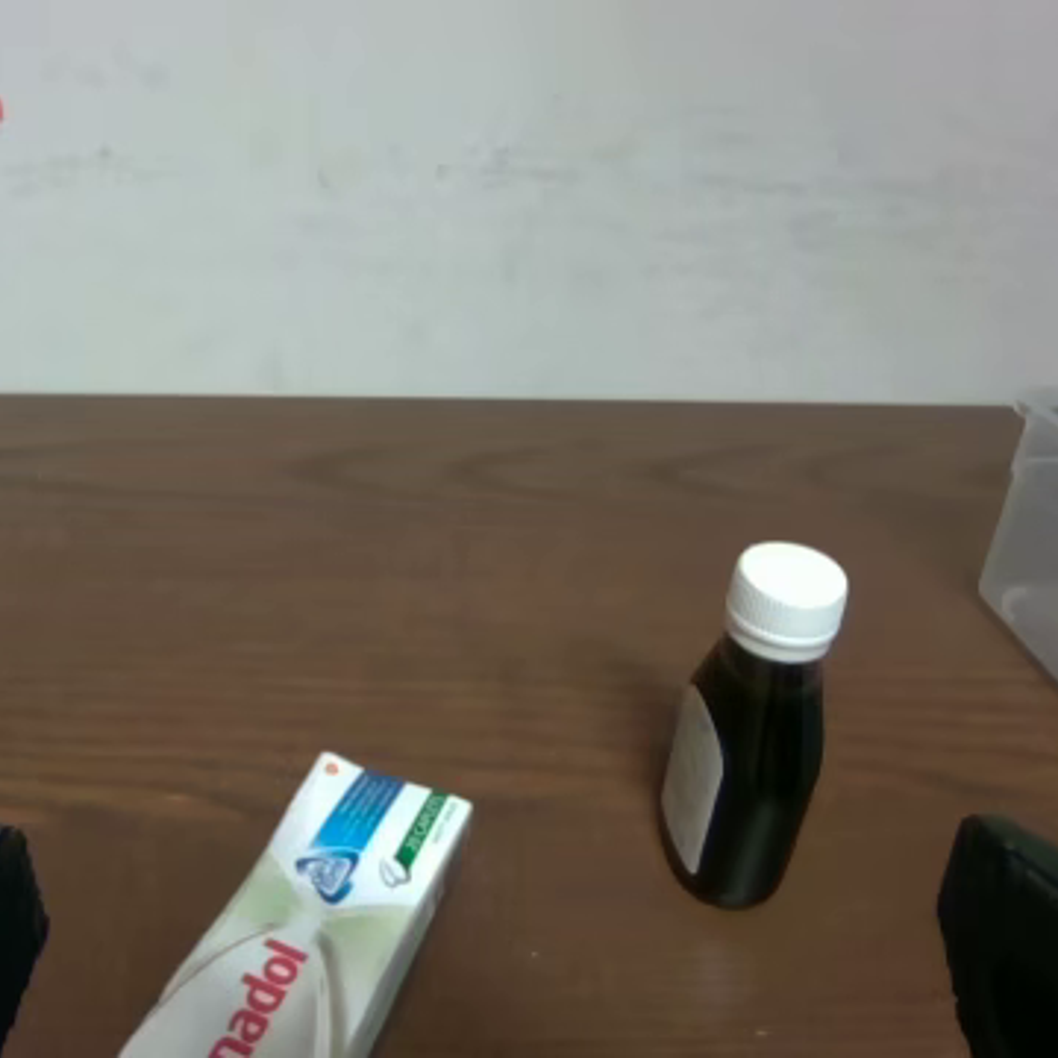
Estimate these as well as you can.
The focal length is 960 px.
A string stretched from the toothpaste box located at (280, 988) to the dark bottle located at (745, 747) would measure 0.138 meters.
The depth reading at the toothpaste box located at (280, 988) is 0.233 meters.
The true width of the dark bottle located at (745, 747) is 0.041 meters.
